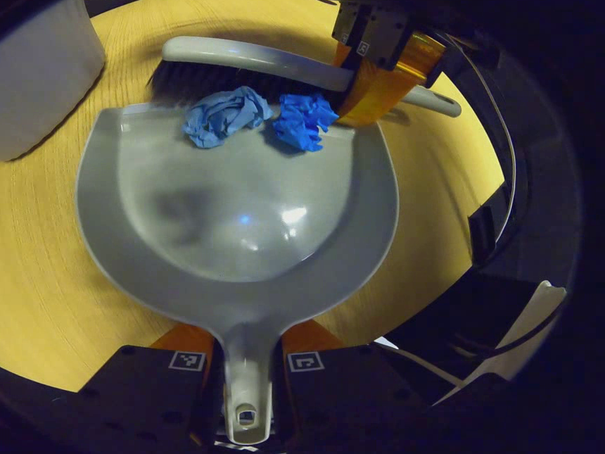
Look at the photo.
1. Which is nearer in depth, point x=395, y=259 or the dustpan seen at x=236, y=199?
The dustpan seen at x=236, y=199 is nearer.
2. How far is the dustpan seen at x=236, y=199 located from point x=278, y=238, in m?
I get 0.043 meters.
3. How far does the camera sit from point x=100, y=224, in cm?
Point x=100, y=224 sits about 9.6 centimeters away.
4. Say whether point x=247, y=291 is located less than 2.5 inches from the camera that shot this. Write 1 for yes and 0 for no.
0
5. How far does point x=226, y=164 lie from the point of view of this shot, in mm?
Maybe 145 millimeters.
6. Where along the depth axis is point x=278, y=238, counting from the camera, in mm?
The camera is 157 millimeters from point x=278, y=238.
